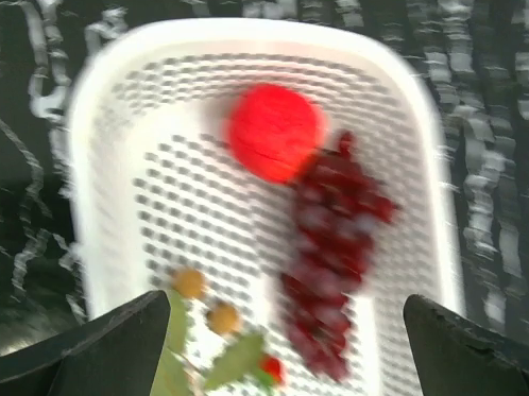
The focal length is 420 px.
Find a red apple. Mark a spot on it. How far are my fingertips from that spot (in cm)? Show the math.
Where the fingertips would meet: pixel (286, 305), depth ≈ 14.9 cm
Red apple: pixel (274, 131), depth ≈ 27.3 cm
Ahead = object depth - fingertip depth = 27.3 - 14.9 = 12.4 cm
Right of the fingertips ≈ -0.9 cm
Down from the fingertips ≈ -9.9 cm
Total distance = √(ahead² + right² + down²) = √(12.4² + (-0.9)² + (-9.9)²) = 15.9 cm
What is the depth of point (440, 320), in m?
0.116
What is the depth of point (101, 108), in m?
0.228
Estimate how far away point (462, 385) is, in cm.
10.1
